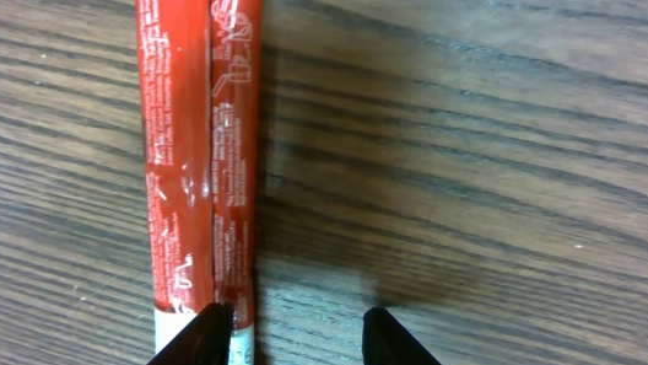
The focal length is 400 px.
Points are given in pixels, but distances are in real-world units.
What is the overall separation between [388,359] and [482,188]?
46mm

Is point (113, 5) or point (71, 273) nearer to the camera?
point (113, 5)

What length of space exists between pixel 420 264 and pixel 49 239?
0.104m

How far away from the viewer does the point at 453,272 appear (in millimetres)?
101

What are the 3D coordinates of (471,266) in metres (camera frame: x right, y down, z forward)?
(0.036, 0.021, 0.101)

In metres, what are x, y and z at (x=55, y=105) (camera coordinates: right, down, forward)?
(-0.071, -0.020, 0.100)

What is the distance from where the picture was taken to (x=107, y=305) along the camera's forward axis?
0.376ft

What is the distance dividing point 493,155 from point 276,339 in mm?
75

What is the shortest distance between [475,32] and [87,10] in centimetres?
9.1

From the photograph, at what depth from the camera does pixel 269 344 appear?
0.112m

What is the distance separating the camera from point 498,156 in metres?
0.093

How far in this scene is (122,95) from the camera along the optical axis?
0.098 m

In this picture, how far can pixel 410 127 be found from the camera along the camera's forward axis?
0.093 meters

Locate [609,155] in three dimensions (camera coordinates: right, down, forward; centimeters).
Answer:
(6.3, -0.6, 9.1)

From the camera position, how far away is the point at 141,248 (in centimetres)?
10.9

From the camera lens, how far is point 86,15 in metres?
0.093

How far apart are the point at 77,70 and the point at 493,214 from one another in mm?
109

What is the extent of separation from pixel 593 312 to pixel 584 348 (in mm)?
10

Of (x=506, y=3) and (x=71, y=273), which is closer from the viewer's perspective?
(x=506, y=3)

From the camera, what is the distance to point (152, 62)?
0.090m
